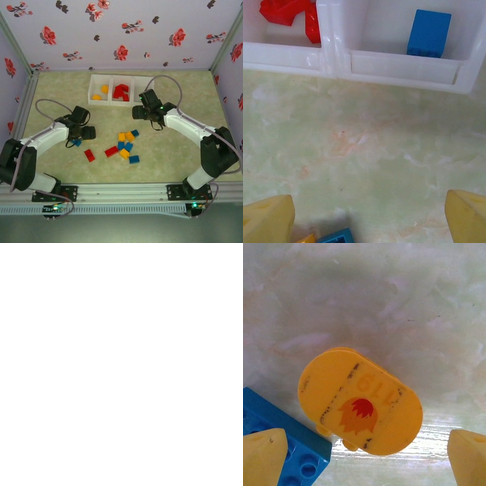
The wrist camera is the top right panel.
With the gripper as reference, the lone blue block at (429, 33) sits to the right.
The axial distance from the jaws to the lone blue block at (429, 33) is 13.2 centimetres.
